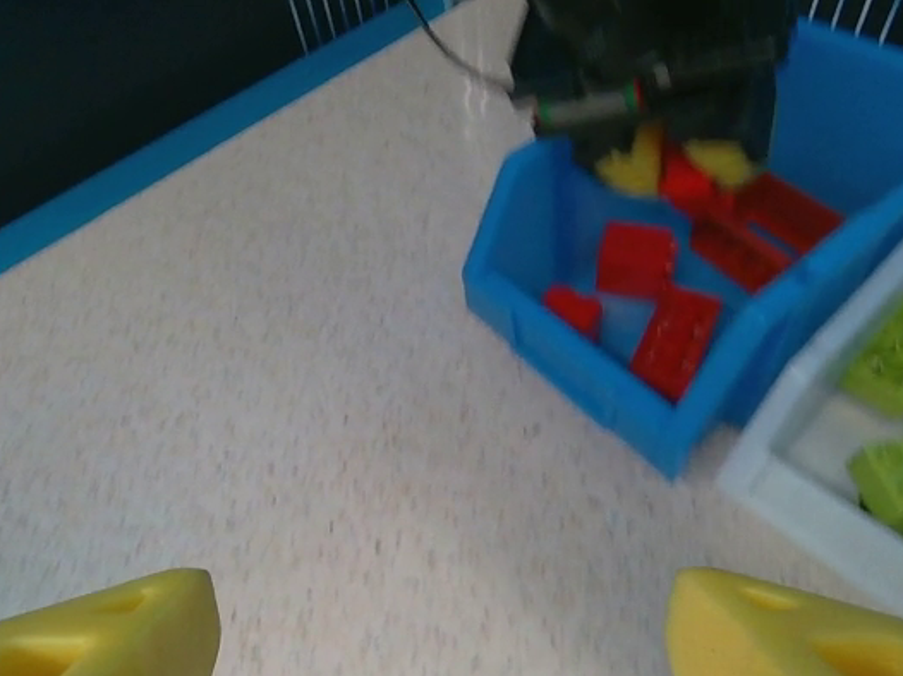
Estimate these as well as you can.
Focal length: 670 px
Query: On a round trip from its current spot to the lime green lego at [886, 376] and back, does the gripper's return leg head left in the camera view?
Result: Yes.
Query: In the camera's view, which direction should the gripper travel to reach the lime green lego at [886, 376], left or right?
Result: Right.
